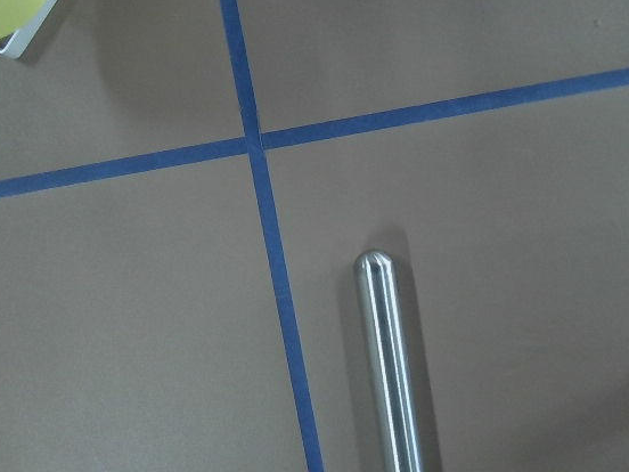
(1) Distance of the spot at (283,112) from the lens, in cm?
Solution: 30.9 cm.
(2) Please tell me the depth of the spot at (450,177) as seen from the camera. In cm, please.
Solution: Its depth is about 30.9 cm.
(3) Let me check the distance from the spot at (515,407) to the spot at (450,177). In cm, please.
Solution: I'd say 14.6 cm.
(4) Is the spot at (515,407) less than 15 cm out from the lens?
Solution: no
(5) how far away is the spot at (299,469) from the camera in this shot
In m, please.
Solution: Estimated at 0.328 m.
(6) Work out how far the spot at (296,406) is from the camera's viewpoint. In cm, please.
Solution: That's 32.4 cm.
